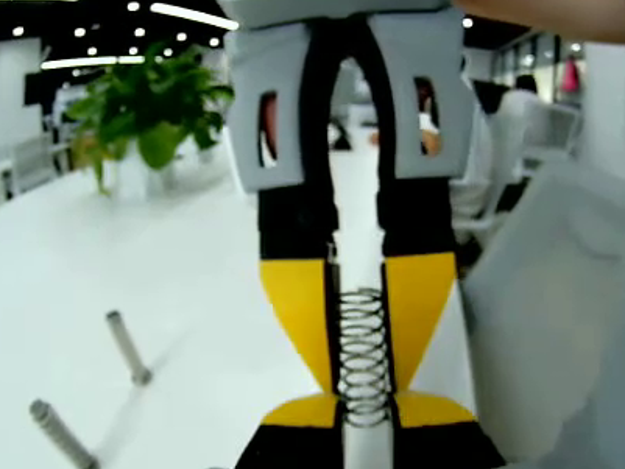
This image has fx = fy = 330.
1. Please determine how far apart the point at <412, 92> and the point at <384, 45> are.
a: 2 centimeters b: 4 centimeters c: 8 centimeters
a
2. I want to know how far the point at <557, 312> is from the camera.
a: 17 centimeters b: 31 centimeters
a
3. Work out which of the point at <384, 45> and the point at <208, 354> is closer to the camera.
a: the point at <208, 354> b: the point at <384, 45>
b
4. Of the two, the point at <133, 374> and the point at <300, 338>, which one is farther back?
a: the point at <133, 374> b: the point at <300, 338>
a
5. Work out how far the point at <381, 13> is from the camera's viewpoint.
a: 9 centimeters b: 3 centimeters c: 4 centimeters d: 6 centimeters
a
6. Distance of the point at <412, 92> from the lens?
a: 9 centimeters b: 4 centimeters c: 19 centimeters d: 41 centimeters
a
